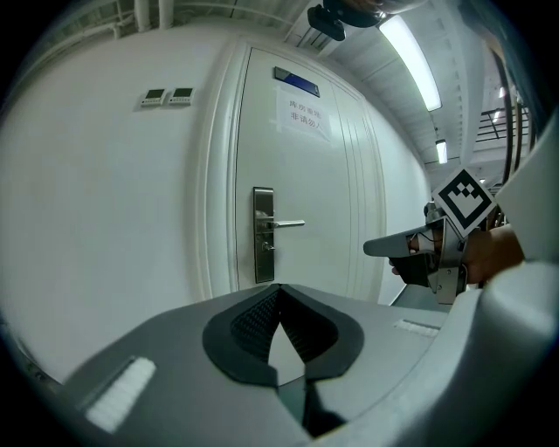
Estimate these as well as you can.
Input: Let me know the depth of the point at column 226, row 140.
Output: 371 millimetres
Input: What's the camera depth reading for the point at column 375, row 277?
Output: 786 millimetres
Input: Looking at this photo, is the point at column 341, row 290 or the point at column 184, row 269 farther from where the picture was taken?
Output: the point at column 341, row 290
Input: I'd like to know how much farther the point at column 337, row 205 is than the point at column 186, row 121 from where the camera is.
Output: 282 millimetres
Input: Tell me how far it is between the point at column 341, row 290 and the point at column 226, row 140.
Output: 849 millimetres
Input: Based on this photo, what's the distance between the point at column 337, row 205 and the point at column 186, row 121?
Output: 687 millimetres
